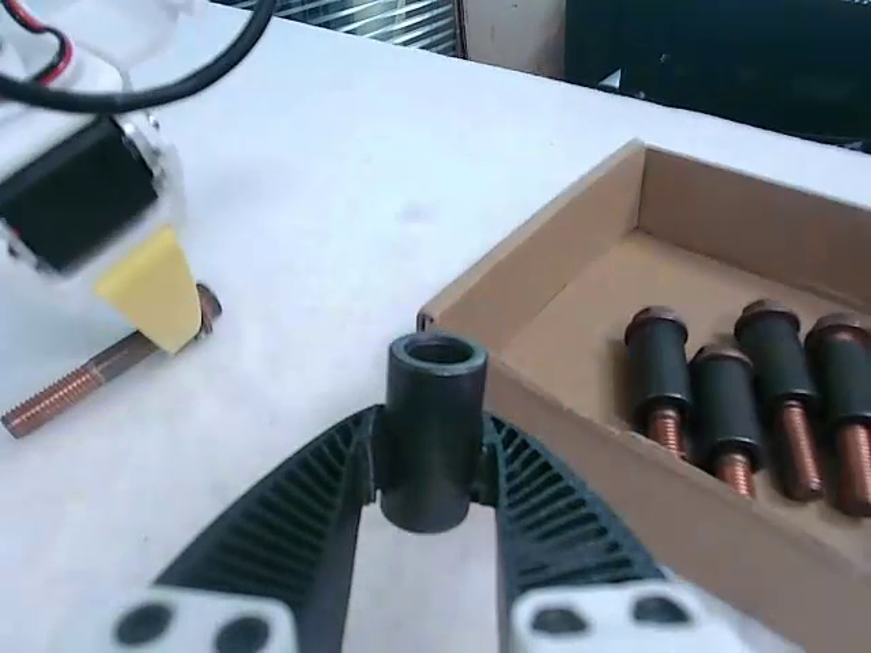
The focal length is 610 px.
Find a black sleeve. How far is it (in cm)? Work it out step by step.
Pixel: (436, 429)
Opposite edges: (417, 533), (444, 333)
Apparent size = sqrt((444 - 417)^2 + (533 - 333)^2) = 202 px
Physical size: about 4.1 cm
Depth = focal length * physical size / apparent size = 610 * 4.1 / 202 = 12.4 cm
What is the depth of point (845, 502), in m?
0.186
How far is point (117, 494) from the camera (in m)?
0.190
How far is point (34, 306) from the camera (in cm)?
25.1
